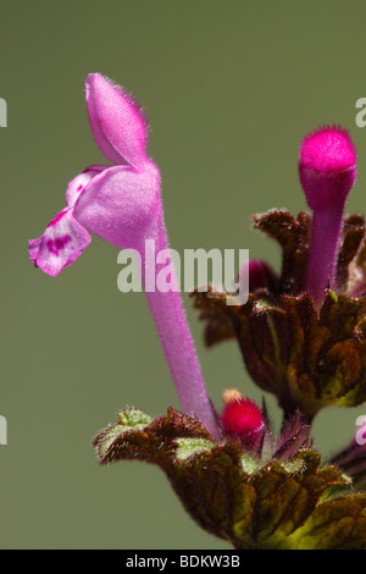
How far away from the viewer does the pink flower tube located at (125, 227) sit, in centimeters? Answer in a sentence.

The camera is separated from the pink flower tube located at (125, 227) by 5.7 centimeters.

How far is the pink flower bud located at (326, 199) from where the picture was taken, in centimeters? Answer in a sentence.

The pink flower bud located at (326, 199) is at a depth of 5.8 centimeters.

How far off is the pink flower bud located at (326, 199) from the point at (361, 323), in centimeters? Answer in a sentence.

The point at (361, 323) and the pink flower bud located at (326, 199) sit about 0.6 centimeters from each other.

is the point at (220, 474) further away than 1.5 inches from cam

yes

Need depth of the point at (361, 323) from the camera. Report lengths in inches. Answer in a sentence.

The point at (361, 323) appears at a camera distance of 2.2 inches.

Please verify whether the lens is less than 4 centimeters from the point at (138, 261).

no

